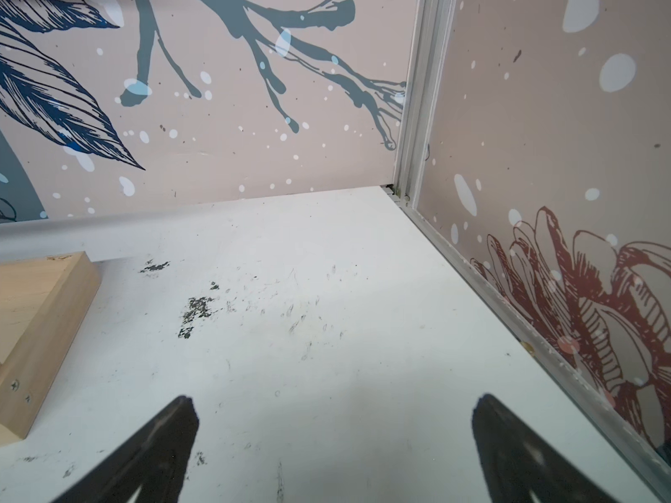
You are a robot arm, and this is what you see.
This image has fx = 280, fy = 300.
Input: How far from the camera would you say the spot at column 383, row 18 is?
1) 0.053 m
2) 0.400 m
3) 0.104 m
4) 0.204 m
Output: 2) 0.400 m
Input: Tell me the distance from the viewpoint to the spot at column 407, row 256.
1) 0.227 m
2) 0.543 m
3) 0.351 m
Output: 3) 0.351 m
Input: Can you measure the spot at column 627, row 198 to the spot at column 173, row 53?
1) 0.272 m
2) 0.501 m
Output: 2) 0.501 m
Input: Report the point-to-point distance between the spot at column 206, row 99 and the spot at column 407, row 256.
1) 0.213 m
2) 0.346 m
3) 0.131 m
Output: 2) 0.346 m
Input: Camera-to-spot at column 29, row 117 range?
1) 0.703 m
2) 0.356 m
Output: 2) 0.356 m
